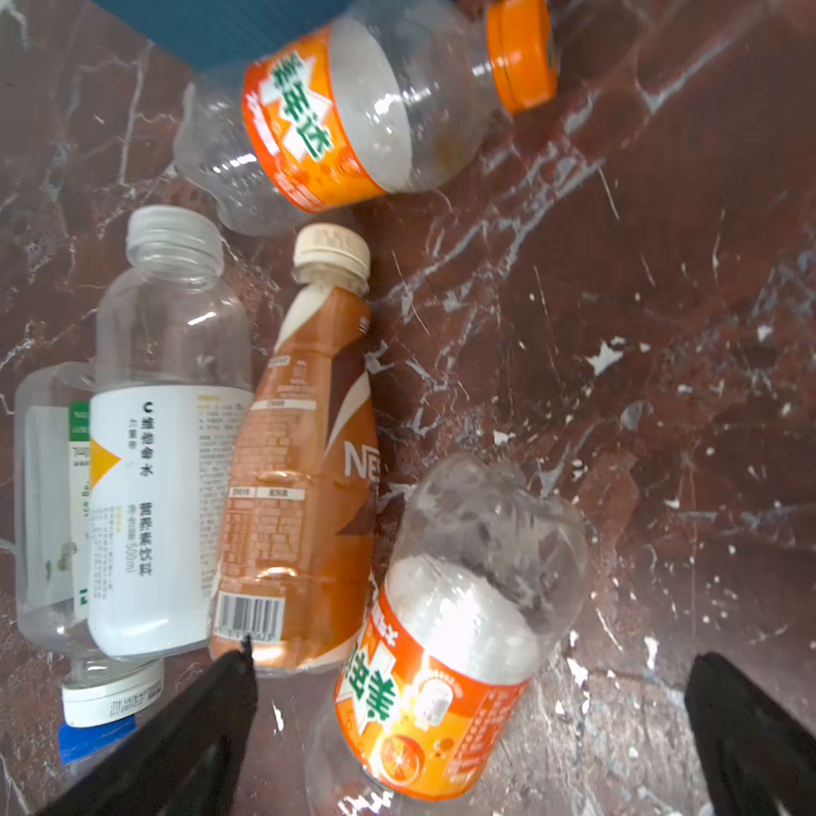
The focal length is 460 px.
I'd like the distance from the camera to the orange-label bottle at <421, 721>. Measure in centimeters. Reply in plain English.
In this image, the depth of the orange-label bottle at <421, 721> is roughly 13.8 cm.
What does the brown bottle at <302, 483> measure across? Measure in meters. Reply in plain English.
From the image, the width of the brown bottle at <302, 483> is estimated at 0.053 m.
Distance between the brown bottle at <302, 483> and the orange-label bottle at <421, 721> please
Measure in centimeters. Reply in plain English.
In the real scene, the brown bottle at <302, 483> and the orange-label bottle at <421, 721> are separated by 8.2 cm, point to point.
